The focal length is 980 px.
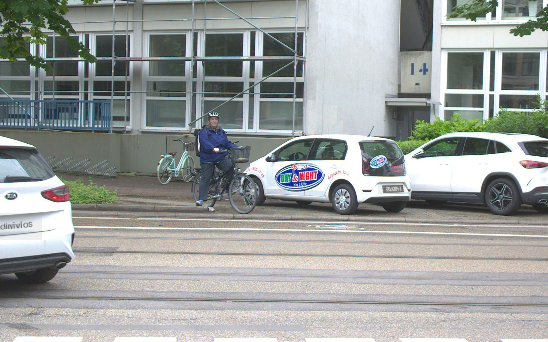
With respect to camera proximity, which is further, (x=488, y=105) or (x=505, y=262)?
(x=488, y=105)

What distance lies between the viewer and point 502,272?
35.4ft

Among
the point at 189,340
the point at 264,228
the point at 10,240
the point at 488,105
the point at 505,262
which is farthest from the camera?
the point at 488,105

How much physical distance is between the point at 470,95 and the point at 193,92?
12.2 m

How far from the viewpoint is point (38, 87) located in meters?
32.8

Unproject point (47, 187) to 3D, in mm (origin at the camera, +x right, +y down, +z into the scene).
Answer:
(-1865, 162, 8101)

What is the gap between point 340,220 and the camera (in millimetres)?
17064

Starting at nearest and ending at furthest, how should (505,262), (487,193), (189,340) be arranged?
(189,340), (505,262), (487,193)

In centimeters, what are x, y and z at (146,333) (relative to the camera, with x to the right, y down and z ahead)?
(-95, 126, 745)

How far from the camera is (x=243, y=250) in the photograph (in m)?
12.2

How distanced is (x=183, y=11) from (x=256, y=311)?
2089cm

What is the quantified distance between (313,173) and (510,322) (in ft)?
34.9

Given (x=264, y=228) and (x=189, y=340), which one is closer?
(x=189, y=340)

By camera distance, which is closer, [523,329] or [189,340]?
[189,340]

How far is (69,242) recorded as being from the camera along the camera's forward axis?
8.24m

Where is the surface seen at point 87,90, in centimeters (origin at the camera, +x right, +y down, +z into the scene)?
(-559, -231, 2955)

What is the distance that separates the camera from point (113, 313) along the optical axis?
26.7 ft

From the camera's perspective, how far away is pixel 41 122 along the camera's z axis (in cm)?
3039

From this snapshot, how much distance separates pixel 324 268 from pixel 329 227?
487cm

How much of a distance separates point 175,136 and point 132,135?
1394 millimetres

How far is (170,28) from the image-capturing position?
2847cm

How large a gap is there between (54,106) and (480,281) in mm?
19960

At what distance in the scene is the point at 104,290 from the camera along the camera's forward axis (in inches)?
360
